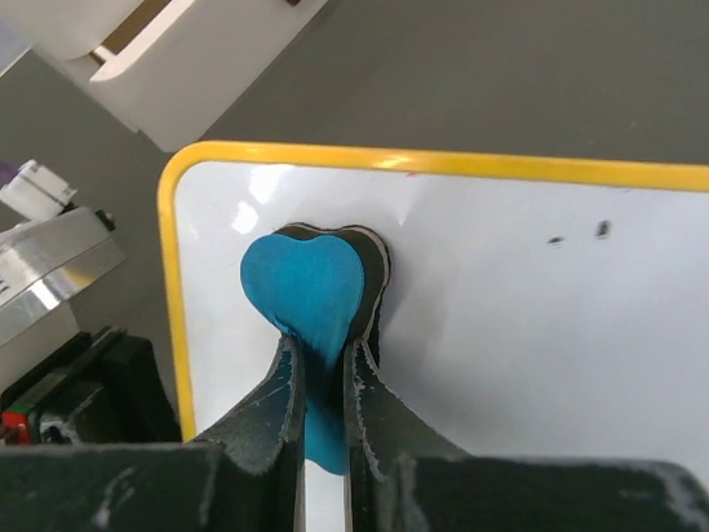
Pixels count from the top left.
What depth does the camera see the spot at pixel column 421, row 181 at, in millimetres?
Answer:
It's roughly 138 mm from the lens.
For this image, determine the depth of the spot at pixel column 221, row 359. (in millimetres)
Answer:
It's about 171 mm away.
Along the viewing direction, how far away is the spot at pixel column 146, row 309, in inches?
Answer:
That's 12.3 in.
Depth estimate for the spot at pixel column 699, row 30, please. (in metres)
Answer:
Maybe 0.294 m.
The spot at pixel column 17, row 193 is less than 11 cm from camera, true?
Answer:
nope
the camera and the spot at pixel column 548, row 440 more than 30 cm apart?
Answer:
nope
